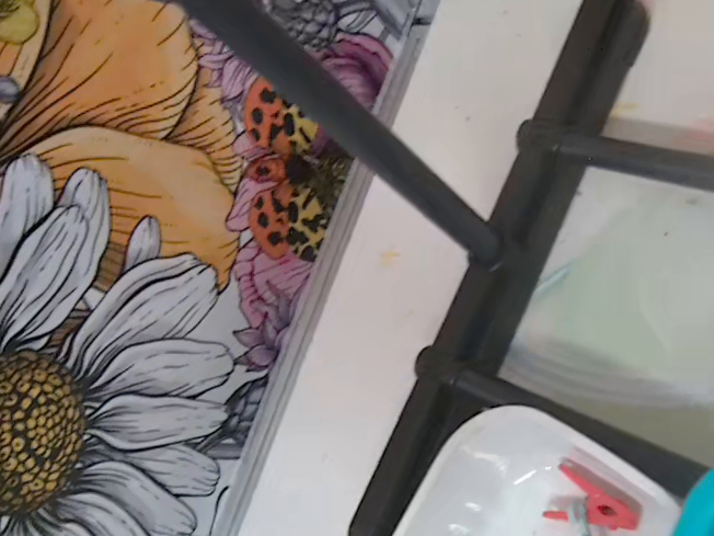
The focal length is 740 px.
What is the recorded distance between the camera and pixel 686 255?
41.0cm

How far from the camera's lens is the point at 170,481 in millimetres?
624

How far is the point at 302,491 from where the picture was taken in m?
0.54

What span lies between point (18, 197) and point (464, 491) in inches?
13.07

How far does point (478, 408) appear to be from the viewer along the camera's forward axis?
46.1 cm

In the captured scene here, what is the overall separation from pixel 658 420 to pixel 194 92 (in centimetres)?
40.8

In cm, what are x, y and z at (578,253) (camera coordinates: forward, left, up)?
(46.2, -14.5, 0.8)

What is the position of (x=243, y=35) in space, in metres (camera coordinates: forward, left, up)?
(0.338, 0.040, 0.086)

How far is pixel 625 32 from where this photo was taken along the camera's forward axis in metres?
0.49

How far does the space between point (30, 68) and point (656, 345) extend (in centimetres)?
41.7

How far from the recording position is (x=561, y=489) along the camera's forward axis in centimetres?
40.3

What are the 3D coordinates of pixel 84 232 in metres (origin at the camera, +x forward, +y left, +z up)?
(0.567, 0.171, 0.016)

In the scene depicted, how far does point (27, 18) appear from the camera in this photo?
0.54 m

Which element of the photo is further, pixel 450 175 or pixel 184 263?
pixel 184 263

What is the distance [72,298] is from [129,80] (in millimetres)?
144

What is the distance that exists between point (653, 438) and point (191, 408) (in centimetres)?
38.0

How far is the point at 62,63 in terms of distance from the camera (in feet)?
1.81

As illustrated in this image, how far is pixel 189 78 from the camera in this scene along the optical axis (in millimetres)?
609

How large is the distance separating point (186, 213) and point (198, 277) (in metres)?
0.05
